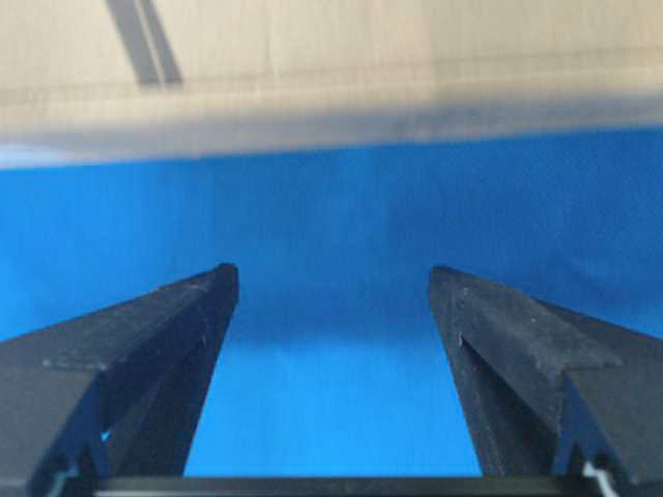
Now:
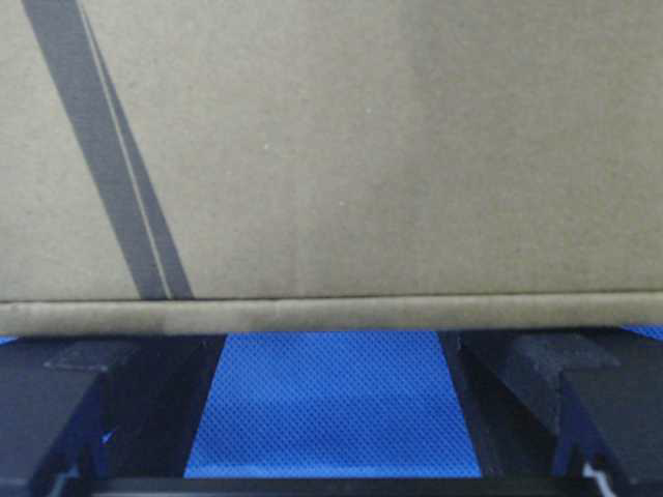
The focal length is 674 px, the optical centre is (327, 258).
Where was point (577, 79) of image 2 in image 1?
out of view
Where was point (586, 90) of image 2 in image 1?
out of view
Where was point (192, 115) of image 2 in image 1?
out of view
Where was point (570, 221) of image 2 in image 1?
out of view
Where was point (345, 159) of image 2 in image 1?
out of view
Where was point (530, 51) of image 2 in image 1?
out of view
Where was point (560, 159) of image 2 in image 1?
out of view
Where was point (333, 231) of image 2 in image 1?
out of view
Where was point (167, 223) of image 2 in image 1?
out of view
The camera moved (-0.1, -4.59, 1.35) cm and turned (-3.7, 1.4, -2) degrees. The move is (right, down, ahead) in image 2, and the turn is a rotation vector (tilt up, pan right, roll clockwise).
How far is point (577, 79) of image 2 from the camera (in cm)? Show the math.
Match in image 1: out of view, so can't triangulate
Depth ≈ 8.3 cm
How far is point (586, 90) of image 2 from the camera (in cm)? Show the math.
Match in image 1: out of view, so can't triangulate
Depth ≈ 8.4 cm
